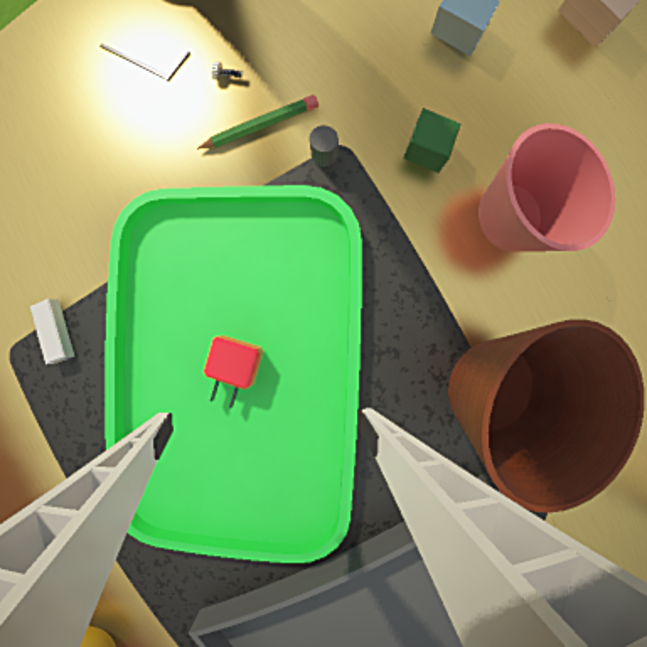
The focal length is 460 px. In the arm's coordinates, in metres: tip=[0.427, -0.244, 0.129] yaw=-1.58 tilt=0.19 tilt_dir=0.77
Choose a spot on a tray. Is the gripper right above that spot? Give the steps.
Tray: pixel (297, 396)
Going straight down, the gripper lands at: (294, 373)
Offset right in the picture ≈ 0.002 m
Offset up in the picture ≈ -0.015 m
Picture right, in the arm's axes = (cos(yaw), sin(yaw)) = (cos(-1.58), sin(-1.58)) = (-0.009, -1.000)
Picture up, in the arm's axes = (-sin(yaw), cos(yaw)) = (1.000, -0.009)
Move = offset right × picture right + offset up × picture up = 0.002 × (-0.009, -1.000) + (-0.015) × (1.000, -0.009) = (-0.015, -0.002) m
Target = tip + move = (0.427, -0.244) + (-0.015, -0.002) = (0.412, -0.246) m
Distance to move = √((-0.015)² + (-0.002)²) = 0.015 m
Lined up (within 0.02 m)? 0.015 < 0.02, so yes
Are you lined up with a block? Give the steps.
Block: pixel (432, 140)
Going straight down, the gripper lands at: (294, 373)
Offset right in the picture ≈ 0.091 m
Offset up in the picture ≈ 0.140 m
Picture right, in the arm's axes = (cos(yaw), sin(yaw)) = (cos(-1.58), sin(-1.58)) = (-0.009, -1.000)
Picture up, in the arm's axes = (-sin(yaw), cos(yaw)) = (1.000, -0.009)
Move = offset right × picture right + offset up × picture up = 0.091 × (-0.009, -1.000) + 0.140 × (1.000, -0.009) = (0.139, -0.092) m
Target = tip + move = (0.427, -0.244) + (0.139, -0.092) = (0.566, -0.336) m
Distance to move = √(0.139² + (-0.092)²) = 0.167 m
Lined up (within 0.02 m)? 0.167 ≥ 0.02, so no
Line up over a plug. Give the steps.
Plug: pixel (233, 364)
Going straight down, the gripper lands at: (294, 373)
Offset right in the picture ≈ -0.034 m
Offset up in the picture ≈ 0.009 m
Picture right, in the arm's axes = (cos(yaw), sin(yaw)) = (cos(-1.58), sin(-1.58)) = (-0.009, -1.000)
Picture up, in the arm's axes = (-sin(yaw), cos(yaw)) = (1.000, -0.009)
Move = offset right × picture right + offset up × picture up = -0.034 × (-0.009, -1.000) + 0.009 × (1.000, -0.009) = (0.009, 0.034) m
Target = tip + move = (0.427, -0.244) + (0.009, 0.034) = (0.436, -0.210) m
Distance to move = √(0.009² + 0.034²) = 0.035 m
Lined up before the move (within 0.02 m)? 0.035 ≥ 0.02, so no
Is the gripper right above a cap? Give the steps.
Cap: pixel (324, 145)
Going straight down, the gripper lands at: (294, 373)
Offset right in the picture ≈ 0.024 m
Offset up in the picture ≈ 0.138 m
Picture right, in the arm's axes = (cos(yaw), sin(yaw)) = (cos(-1.58), sin(-1.58)) = (-0.009, -1.000)
Picture up, in the arm's axes = (-sin(yaw), cos(yaw)) = (1.000, -0.009)
Move = offset right × picture right + offset up × picture up = 0.024 × (-0.009, -1.000) + 0.138 × (1.000, -0.009) = (0.138, -0.025) m
Target = tip + move = (0.427, -0.244) + (0.138, -0.025) = (0.565, -0.269) m
Distance to move = √(0.138² + (-0.025)²) = 0.140 m
Lined up (within 0.02 m)? 0.140 ≥ 0.02, so no
